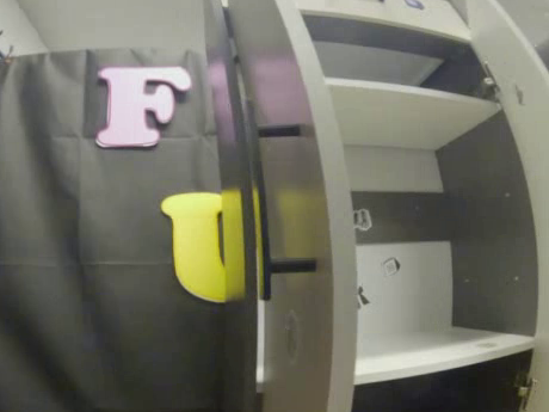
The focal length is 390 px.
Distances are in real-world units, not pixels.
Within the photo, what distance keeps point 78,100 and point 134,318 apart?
0.72 metres

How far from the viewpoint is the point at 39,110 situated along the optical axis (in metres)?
0.93

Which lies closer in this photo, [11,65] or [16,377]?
[16,377]

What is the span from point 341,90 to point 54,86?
2.846ft

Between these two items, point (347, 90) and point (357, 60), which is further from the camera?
point (357, 60)

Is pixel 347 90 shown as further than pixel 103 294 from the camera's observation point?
No

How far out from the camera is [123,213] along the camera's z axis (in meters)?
0.90

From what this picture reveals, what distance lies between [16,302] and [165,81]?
0.85m

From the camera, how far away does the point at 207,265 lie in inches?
33.74

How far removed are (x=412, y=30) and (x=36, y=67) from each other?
1.07 m

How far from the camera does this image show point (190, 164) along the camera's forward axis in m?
0.99

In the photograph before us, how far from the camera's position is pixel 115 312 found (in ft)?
2.71

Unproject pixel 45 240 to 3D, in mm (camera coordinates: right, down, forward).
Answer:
(-570, 92, 831)

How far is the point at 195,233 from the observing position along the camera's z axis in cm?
88.2

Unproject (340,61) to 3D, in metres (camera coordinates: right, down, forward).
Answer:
(0.165, -0.345, 0.767)

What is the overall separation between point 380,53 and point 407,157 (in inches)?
10.94

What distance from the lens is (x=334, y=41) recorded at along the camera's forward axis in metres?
0.69

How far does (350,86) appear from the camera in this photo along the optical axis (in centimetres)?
57.0

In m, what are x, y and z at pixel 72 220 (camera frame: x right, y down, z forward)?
(-0.507, 0.034, 0.865)

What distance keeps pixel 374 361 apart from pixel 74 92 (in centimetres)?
107.4

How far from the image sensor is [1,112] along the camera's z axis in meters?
0.90
